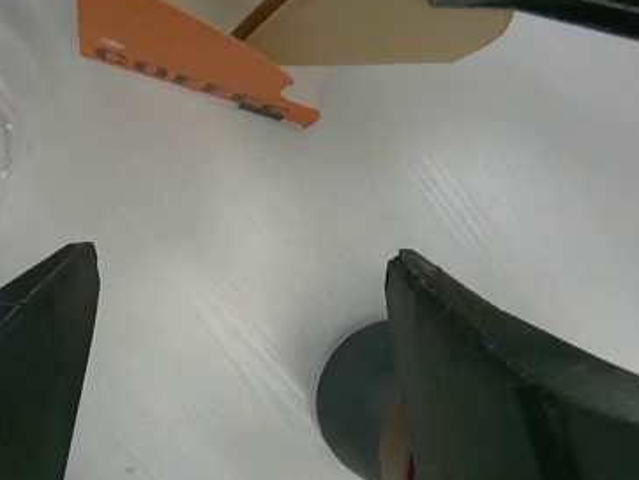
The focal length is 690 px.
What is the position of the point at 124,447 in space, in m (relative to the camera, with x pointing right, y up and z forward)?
(-0.104, -0.110, 0.366)

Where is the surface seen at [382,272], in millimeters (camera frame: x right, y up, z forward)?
(34, -18, 397)

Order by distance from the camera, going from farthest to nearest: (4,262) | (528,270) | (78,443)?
(528,270)
(78,443)
(4,262)

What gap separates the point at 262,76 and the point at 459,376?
0.726 ft

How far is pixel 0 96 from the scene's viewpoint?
32.7 centimetres

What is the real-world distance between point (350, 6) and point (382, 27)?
0.081 ft

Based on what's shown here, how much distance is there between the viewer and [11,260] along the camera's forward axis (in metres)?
0.338

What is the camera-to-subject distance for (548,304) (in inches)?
16.91

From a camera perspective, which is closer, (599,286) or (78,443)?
(78,443)

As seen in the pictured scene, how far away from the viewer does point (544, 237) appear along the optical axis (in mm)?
424

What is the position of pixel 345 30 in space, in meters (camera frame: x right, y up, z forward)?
(0.010, 0.082, 0.266)

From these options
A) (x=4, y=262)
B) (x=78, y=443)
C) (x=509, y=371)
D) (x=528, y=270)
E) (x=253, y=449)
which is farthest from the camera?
(x=528, y=270)

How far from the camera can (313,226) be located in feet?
1.254

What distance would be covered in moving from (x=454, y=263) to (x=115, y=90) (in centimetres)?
21.3

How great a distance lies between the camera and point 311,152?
377 millimetres

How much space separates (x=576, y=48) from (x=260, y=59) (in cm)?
22.7

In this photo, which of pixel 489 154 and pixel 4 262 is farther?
pixel 489 154

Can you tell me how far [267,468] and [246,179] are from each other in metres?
0.160

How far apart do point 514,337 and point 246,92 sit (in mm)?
255

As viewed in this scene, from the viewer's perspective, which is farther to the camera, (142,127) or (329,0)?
(142,127)

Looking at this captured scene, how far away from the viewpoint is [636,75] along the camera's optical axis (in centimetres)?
43.0

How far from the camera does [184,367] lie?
37.0 centimetres

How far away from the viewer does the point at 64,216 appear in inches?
13.51
